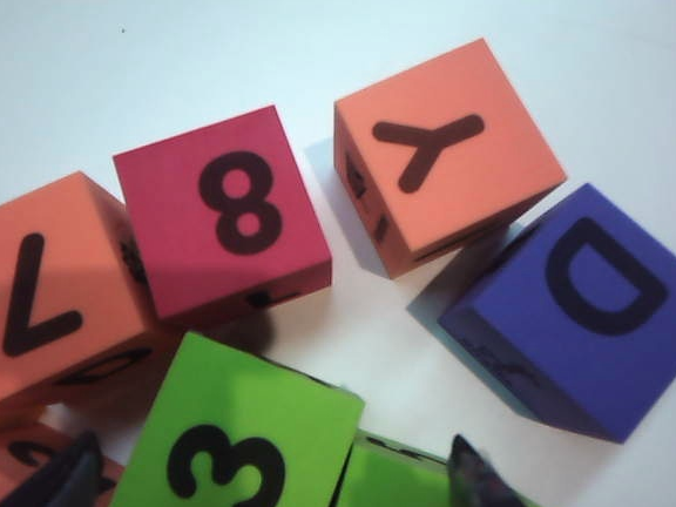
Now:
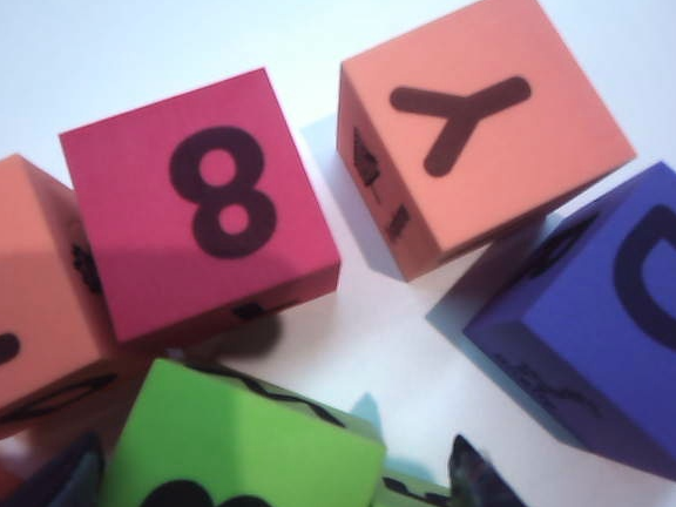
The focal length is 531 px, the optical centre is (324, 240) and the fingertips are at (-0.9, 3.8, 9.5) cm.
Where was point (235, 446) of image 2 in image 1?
[247, 399]
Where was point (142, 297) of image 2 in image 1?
[177, 284]
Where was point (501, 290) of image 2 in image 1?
[468, 287]
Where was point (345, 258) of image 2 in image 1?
[337, 257]
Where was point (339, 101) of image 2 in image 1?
[334, 131]
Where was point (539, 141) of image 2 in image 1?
[489, 166]
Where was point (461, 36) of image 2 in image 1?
[430, 82]
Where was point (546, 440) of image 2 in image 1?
[505, 412]
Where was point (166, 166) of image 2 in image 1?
[195, 182]
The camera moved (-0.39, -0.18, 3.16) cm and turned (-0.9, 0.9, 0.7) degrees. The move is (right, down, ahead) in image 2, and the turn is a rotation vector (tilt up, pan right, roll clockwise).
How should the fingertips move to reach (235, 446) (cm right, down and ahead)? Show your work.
Same point in image 1: (247, 399)
Lens distortion: small
Without the rotation = (247, 399) rotated by (0.9, -0.9, -0.7) degrees = (241, 391)
Disparity in y = 391 - 446 = -55 px
Pixels from centre = 391 - 240 = 151 px
Depth = (focal length × move down - pixels from centre × move ahead) / disparity = (531 × (-0.18) - 151 × 3.16) / (-55) = (-95.58 - 477.16) / (-55) = -572.74 / (-55) = 10.4 cm
Right of the camera = (x - centre x) × depth / focal length = (235 - 324) × 10.4 / 531 = -1.7 cm
Down from the camera = (y - centre y) × depth / focal length = (446 - 240) × 10.4 / 531 = 4.0 cm
From the fingertips = (right, down, depth) - fingertips = (-1.7, 4.0, 10.4) - (-0.9, 3.8, 9.5) = (-0.8, 0.2, 0.9) cm
Between the fingers? maybe
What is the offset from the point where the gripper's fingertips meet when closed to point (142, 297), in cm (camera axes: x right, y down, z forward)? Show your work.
Same point in image 1: (177, 284)
Lens distortion: small
Without the rotation = (177, 284) rotated by (0.9, -0.9, -0.7) degrees = (169, 278)
Disparity in x = 169 - 142 = 27 px
Pixels from centre = 169 - 324 = -155 px
Depth = (focal length × move right - pixels from centre × move ahead) / disparity = (531 × (-0.39) - (-155) × 3.16) / 27 = (-207.09 - (-489.8)) / 27 = 282.71 / 27 = 10.5 cm
Right of the camera = (x - centre x) × depth / focal length = (142 - 324) × 10.5 / 531 = -3.6 cm
Down from the camera = (y - centre y) × depth / focal length = (297 - 240) × 10.5 / 531 = 1.1 cm
From the fingertips = (right, down, depth) - fingertips = (-3.6, 1.1, 10.5) - (-0.9, 3.8, 9.5) = (-2.7, -2.7, 1.0) cm
Between the fingers? no
